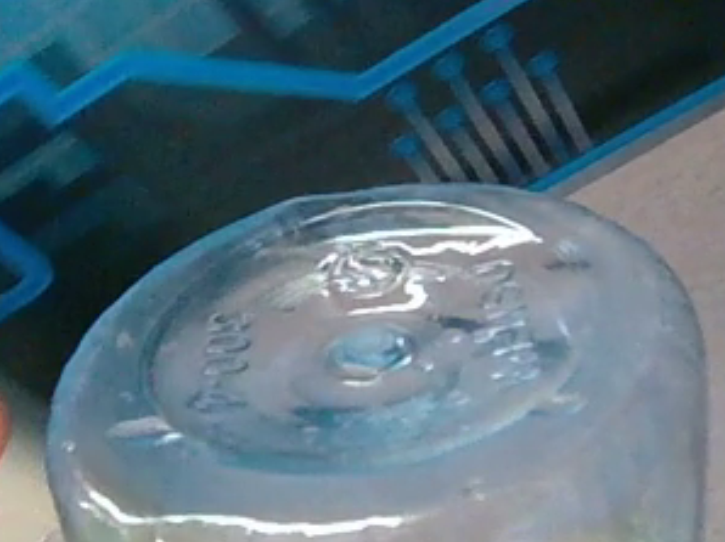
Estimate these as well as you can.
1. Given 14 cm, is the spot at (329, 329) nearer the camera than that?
Yes
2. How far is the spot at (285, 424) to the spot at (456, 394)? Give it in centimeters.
1.2 cm
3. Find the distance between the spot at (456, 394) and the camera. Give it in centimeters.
6.9 cm
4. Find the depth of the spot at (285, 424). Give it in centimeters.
6.9 cm
